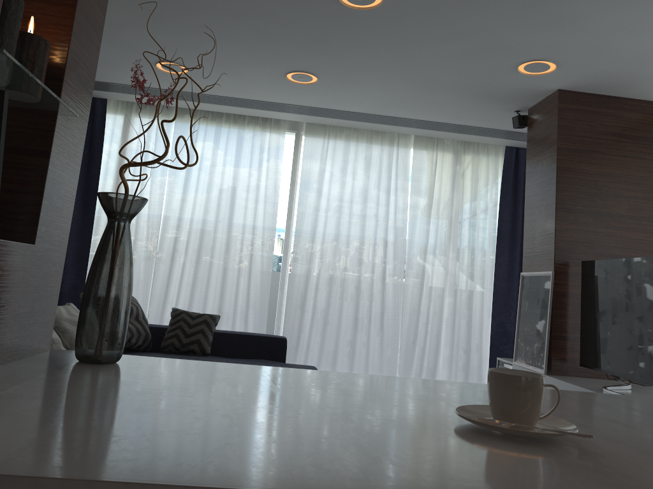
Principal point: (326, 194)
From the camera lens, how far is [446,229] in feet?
18.5

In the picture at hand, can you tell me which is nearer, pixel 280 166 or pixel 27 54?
pixel 27 54

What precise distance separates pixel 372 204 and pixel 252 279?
139 centimetres

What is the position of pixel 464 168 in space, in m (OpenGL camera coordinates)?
(1.41, 0.27, -5.76)

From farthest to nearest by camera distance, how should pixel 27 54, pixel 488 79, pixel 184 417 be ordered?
pixel 488 79, pixel 27 54, pixel 184 417

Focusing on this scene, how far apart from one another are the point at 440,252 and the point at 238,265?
2.00 meters

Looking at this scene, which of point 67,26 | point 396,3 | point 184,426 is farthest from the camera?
point 396,3

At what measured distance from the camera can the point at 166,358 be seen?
4.14ft

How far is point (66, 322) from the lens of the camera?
10.9 feet

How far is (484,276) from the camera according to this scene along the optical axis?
562 centimetres

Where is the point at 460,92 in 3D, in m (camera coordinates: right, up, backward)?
(1.05, 0.80, -4.42)

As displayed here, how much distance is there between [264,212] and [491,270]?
7.64 feet

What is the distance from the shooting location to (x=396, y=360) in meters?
5.40

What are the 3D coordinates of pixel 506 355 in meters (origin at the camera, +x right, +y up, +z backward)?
(1.74, -1.57, -5.47)

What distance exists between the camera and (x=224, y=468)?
0.57m

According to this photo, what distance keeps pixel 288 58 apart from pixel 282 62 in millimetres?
93

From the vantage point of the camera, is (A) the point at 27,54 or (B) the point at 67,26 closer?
(A) the point at 27,54

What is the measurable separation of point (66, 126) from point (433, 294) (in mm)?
4806

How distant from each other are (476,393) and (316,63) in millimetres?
3254

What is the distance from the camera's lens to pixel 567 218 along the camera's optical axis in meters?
4.01

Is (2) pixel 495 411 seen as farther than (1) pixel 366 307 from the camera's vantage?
No

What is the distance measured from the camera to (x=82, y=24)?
47.5 inches

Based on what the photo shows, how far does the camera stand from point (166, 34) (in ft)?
12.6
